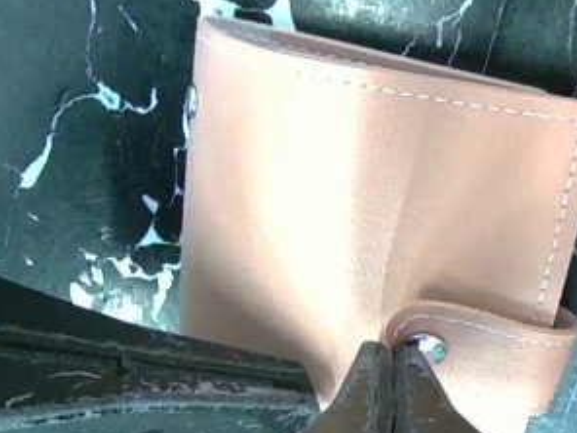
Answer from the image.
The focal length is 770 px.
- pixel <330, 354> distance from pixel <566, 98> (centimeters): 7
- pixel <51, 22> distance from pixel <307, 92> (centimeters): 7
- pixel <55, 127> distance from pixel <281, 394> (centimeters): 8
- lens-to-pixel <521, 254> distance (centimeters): 14
